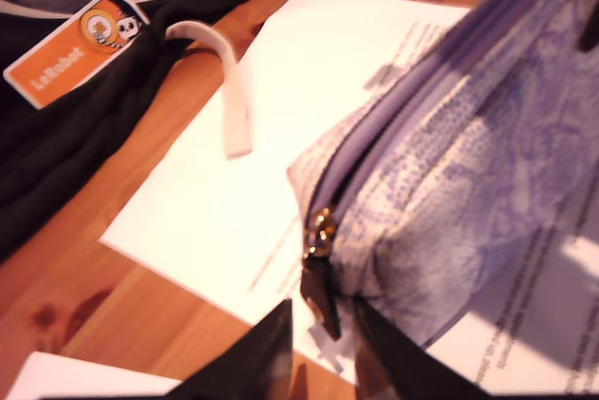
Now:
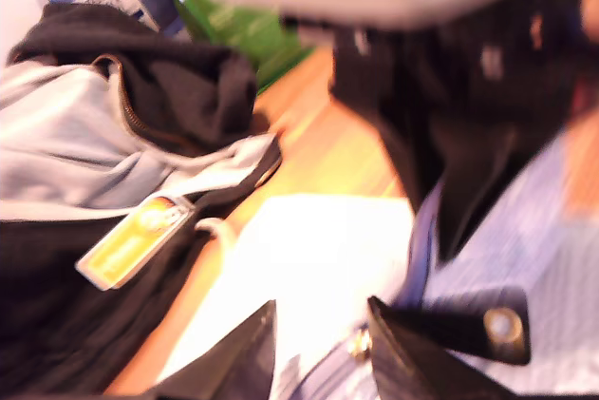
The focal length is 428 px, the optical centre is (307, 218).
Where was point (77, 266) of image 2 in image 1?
[6, 75]
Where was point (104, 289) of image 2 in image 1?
[40, 107]
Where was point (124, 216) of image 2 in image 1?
[64, 19]
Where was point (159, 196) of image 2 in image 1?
out of view
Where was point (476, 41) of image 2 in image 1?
out of view
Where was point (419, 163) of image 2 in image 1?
out of view
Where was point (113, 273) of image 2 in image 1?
[53, 88]
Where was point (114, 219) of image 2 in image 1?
[49, 21]
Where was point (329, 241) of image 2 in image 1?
[342, 61]
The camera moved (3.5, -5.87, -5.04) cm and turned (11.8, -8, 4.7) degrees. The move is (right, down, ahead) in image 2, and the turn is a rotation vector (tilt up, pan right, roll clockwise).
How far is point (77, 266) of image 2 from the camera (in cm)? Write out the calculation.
Same point in image 1: (6, 75)
Lens distortion: small
Corrected for the turn = (6, 75) rotated by (-11.8, 8, -4.7) degrees = (91, 195)
Disparity in y = 195 - 266 = -71 px
Pixels from centre = 195 - 218 = -23 px
Depth = (focal length · move down - pixels from centre · move ahead) / disparity = (428 · (-5.87) - (-23) · (-5.04)) / (-71) = (-2512.36 - 115.92) / (-71) = -2628.28 / (-71) = 37.0 cm
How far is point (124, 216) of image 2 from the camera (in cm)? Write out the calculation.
Same point in image 1: (64, 19)
Lens distortion: small
Corrected for the turn = (64, 19) rotated by (-11.8, 8, -4.7) degrees = (140, 142)
Disparity in y = 142 - 216 = -74 px
Pixels from centre = 142 - 218 = -76 px
Depth = (focal length · move down - pixels from centre · move ahead) / disparity = (428 · (-5.87) - (-76) · (-5.04)) / (-74) = (-2512.36 - 383.04) / (-74) = -2895.4 / (-74) = 39.1 cm
